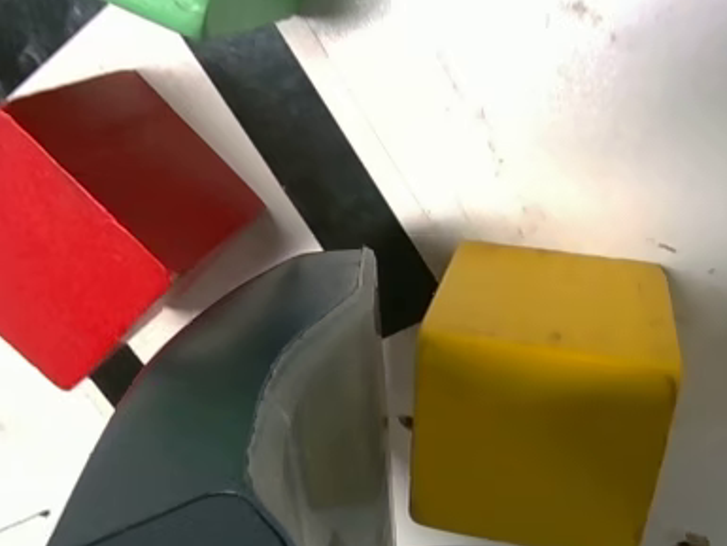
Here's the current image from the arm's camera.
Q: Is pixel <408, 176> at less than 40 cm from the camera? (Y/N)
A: Y
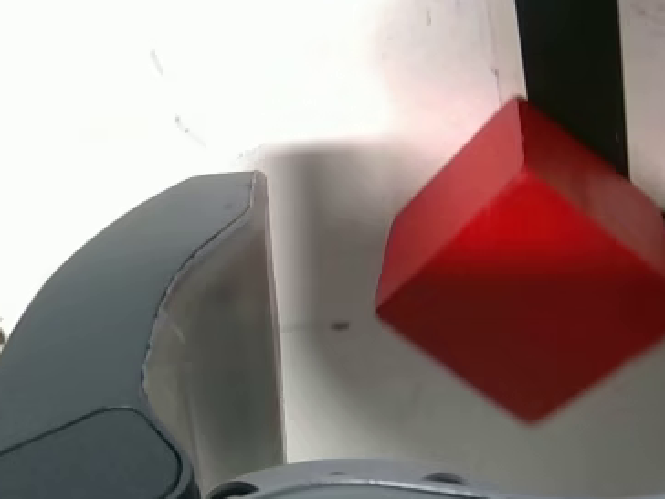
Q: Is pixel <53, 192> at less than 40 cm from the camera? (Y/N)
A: Y
